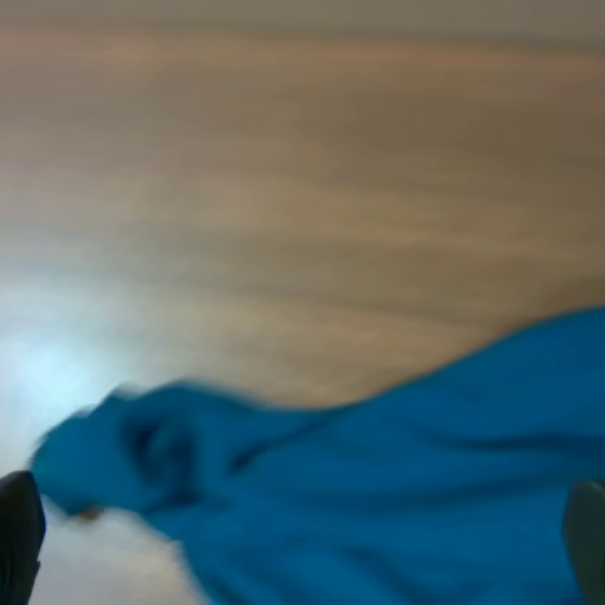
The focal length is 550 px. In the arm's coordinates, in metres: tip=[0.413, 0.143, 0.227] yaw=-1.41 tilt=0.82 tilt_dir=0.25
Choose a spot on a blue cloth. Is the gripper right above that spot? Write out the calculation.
Blue cloth: at (380, 501)
Where the gripper would land: (349, 516)
Error right in the image ≈ 0.015 m
Error up in the image ≈ 0.008 m
Image right, in the arm's axes = (cos(yaw), sin(yaw)) = (cos(-1.41), sin(-1.41)) = (0.160, -0.987)
Image up, in the arm's axes = (-sin(yaw), cos(yaw)) = (0.987, 0.160)
Move = error right × image right + error up × image up = 0.015 × (0.160, -0.987) + 0.008 × (0.987, 0.160) = (0.010, -0.014) m
Target = tip + move = (0.413, 0.143) + (0.010, -0.014) = (0.423, 0.129) m
Distance to move = √(0.010² + (-0.014)²) = 0.017 m
Lined up (within 0.02 m)? 0.017 < 0.02, so yes
